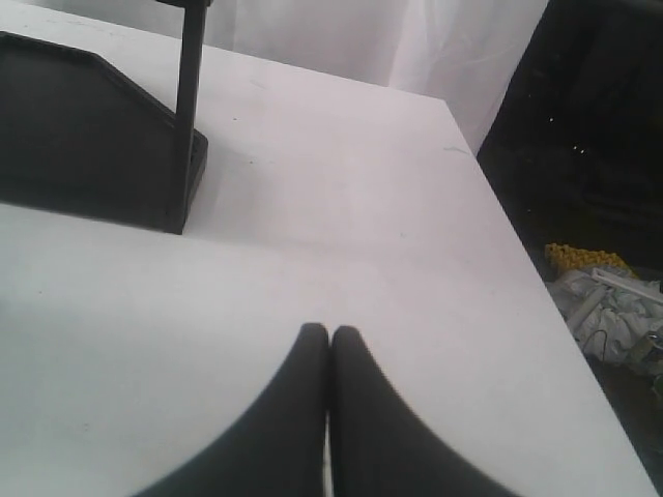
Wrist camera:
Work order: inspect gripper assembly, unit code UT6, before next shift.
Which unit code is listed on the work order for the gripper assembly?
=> The unit code listed is UT6.
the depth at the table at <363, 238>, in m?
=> 0.425
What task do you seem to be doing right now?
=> No clear task; the gripper is empty.
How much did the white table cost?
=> Can't tell from the photo.
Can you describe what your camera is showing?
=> A mostly empty white tabletop with dark gripper fingers at the bottom, a black panel and upright post at the upper left, and clear plastic and something yellow off the right edge in the background.
